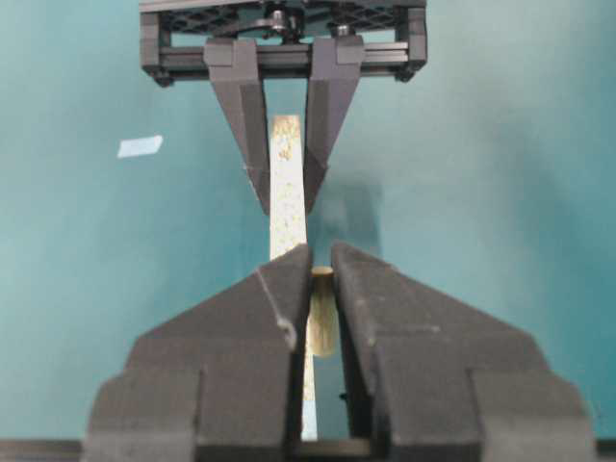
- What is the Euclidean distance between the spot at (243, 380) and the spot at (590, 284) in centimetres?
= 27.9
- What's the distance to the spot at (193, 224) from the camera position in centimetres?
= 35.3
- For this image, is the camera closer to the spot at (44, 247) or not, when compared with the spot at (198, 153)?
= yes
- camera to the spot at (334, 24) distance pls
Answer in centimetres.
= 33.3
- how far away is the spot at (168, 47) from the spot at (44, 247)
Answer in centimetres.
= 12.8
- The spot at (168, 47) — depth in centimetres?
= 31.5
